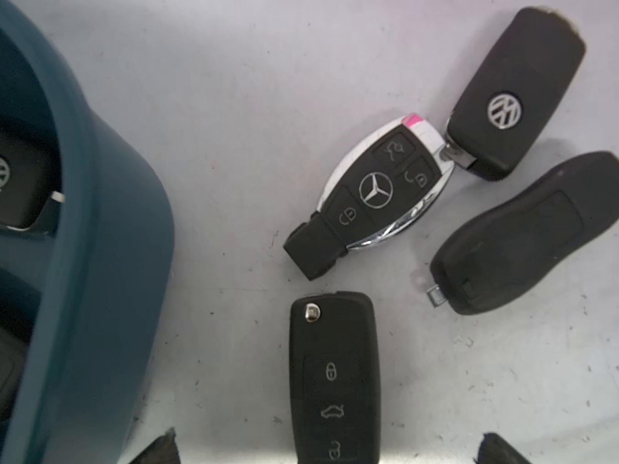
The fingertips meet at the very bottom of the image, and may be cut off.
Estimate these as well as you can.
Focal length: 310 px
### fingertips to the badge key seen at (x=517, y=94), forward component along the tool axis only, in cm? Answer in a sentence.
The badge key seen at (x=517, y=94) lies ahead of the gripper tips, along the gripper axis, by 6.7 cm.

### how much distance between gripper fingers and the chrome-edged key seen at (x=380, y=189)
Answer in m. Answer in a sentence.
Distance from the claw tips to the chrome-edged key seen at (x=380, y=189) is estimated at 0.085 m.

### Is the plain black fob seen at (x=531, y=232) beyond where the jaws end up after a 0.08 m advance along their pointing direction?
nope

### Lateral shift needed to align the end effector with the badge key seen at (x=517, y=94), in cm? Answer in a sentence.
The lateral offset of the badge key seen at (x=517, y=94) from the gripper fingertips is 7.3 cm right.

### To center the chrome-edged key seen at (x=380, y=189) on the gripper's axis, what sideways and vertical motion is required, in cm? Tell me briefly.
Move the gripper 2.2 cm right and 6.3 cm up.

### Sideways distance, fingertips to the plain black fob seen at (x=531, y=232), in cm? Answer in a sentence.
For the fingers to line up with the plain black fob seen at (x=531, y=232), the hand should shift 7.4 cm right.

